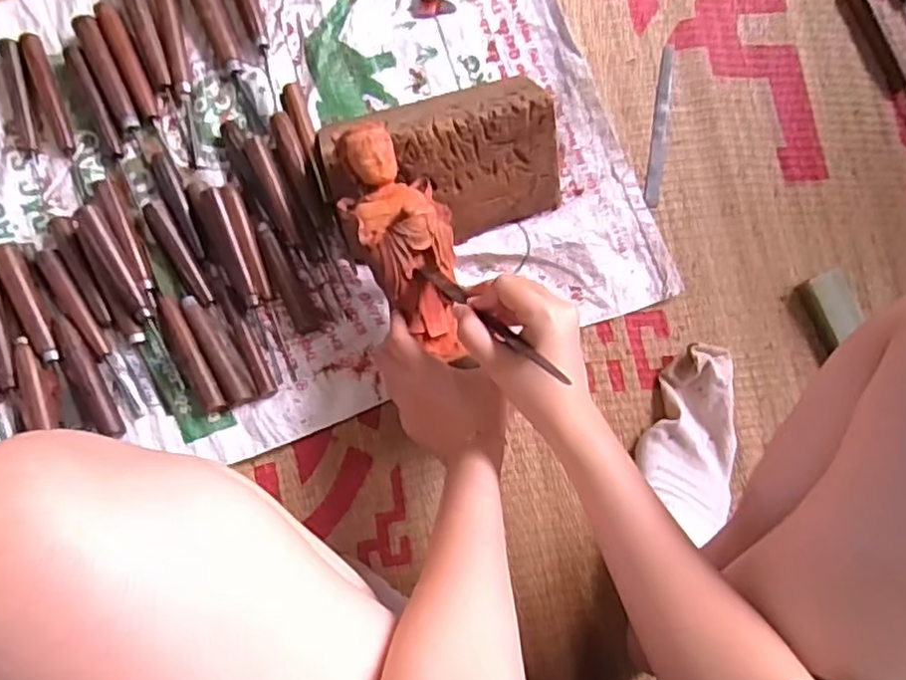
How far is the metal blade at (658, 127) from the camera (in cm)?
65.4
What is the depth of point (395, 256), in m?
0.519
